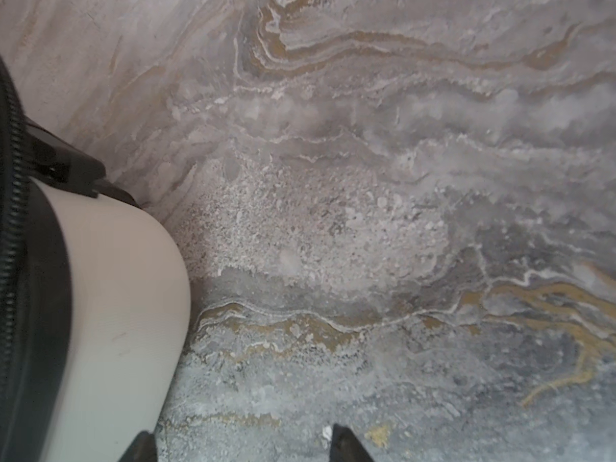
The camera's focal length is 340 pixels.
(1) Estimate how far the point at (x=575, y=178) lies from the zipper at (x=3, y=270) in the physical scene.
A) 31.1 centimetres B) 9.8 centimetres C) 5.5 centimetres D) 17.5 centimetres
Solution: D
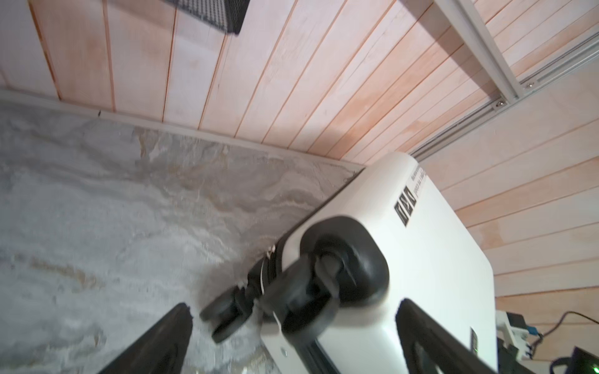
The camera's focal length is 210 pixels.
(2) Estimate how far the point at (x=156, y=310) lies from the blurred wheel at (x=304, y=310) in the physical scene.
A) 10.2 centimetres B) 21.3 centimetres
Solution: B
